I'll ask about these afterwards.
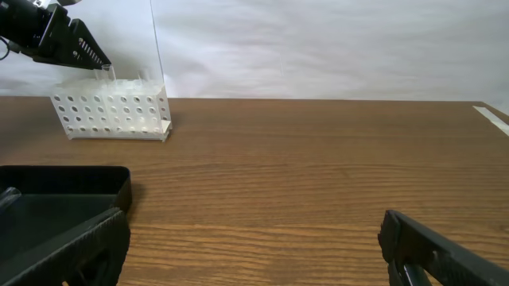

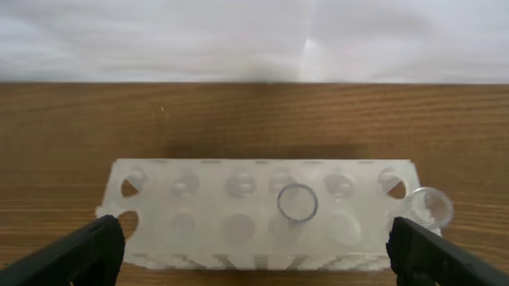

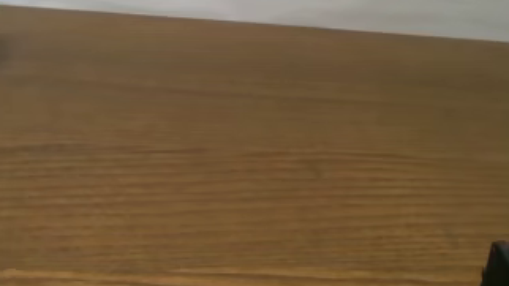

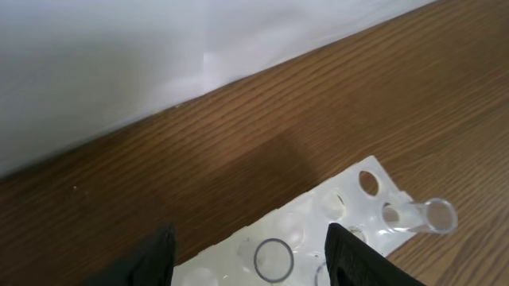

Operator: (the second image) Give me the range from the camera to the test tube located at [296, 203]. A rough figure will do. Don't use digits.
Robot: one hundred fifty-seven millimetres
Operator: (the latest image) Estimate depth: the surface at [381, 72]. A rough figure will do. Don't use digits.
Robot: three hundred thirty-two millimetres
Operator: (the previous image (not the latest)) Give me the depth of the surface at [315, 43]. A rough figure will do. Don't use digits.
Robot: six hundred six millimetres
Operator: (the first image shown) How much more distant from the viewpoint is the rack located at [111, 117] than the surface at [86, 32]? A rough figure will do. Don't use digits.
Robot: seventy-two millimetres
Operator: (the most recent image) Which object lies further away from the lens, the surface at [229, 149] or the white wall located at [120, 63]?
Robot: the surface at [229, 149]
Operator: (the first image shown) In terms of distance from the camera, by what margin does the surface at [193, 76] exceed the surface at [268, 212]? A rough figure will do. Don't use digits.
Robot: two hundred seventy-four millimetres
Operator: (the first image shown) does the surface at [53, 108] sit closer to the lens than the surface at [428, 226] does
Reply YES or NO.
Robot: NO
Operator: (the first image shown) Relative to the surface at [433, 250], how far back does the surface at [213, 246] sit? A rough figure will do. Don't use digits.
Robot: two hundred twelve millimetres
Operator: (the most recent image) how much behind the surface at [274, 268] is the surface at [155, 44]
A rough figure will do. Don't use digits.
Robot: fifty-two millimetres
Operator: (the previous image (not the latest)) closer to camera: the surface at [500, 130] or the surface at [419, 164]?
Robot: the surface at [419, 164]
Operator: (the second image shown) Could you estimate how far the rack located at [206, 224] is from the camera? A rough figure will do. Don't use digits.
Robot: one hundred fifty-five millimetres
